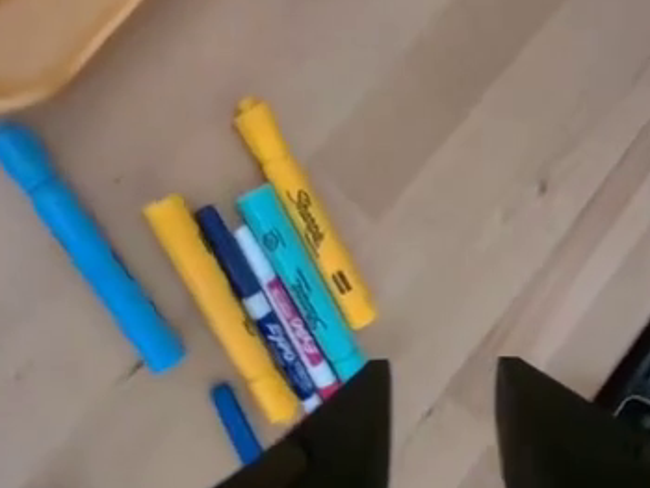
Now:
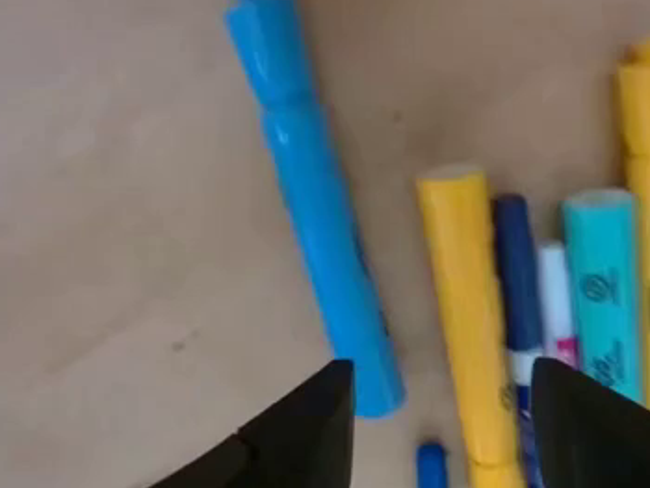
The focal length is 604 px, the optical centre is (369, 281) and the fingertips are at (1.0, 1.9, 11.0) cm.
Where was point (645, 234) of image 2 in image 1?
[285, 202]
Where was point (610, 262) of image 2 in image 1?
[272, 224]
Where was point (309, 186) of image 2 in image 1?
[73, 230]
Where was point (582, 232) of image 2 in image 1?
[251, 213]
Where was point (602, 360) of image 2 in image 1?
[296, 284]
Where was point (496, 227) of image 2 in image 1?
[200, 224]
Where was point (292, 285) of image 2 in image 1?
[87, 306]
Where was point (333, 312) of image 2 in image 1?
[119, 308]
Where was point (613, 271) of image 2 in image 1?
[276, 228]
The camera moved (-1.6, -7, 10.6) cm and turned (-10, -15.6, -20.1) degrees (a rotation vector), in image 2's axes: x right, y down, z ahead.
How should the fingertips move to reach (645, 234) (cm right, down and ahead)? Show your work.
Match in image 1: (285, 202)
Lens distortion: small
With the camera's turn undone = (285, 202) rotated by (10, 15.6, 20.1) degrees = (501, 96)
Parallax in x = 501 - 645 = -144 px
Pixels from centre = 501 - 369 = 132 px
Depth = (focal length · move right - pixels from centre · move ahead) / parallax = (604 · (-1.6) - 132 · 10.6) / (-144) = (-966.4 - 1399.2) / (-144) = -2365.6 / (-144) = 16.4 cm
Right of the camera = (x - centre x) · depth / focal length = (645 - 369) · 16.4 / 604 = 7.5 cm
Down from the camera = (y - centre y) · depth / focal length = (234 - 281) · 16.4 / 604 = -1.3 cm
From the fingertips = (right, down, depth) - fingertips = (7.5, -1.3, 16.4) - (1.0, 1.9, 11.0) = (6.5, -3.2, 5.4) cm
Between the fingers? no
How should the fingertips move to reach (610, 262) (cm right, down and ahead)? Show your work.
Match in image 1: (272, 224)
Lens distortion: small
With the camera's turn undone = (272, 224) rotated by (10, 15.6, 20.1) degrees = (480, 114)
Parallax in y = 114 - 262 = -148 px
Pixels from centre = 114 - 281 = -167 px
Depth = (focal length · move down - pixels from centre · move ahead) / parallax = (604 · (-7) - (-167) · 10.6) / (-148) = (-4228 - (-1770.2)) / (-148) = -2457.8 / (-148) = 16.6 cm
Right of the camera = (x - centre x) · depth / focal length = (610 - 369) · 16.6 / 604 = 6.6 cm
Down from the camera = (y - centre y) · depth / focal length = (262 - 281) · 16.6 / 604 = -0.5 cm
From the fingertips = (right, down, depth) - fingertips = (6.6, -0.5, 16.6) - (1.0, 1.9, 11.0) = (5.6, -2.4, 5.6) cm
Between the fingers? no
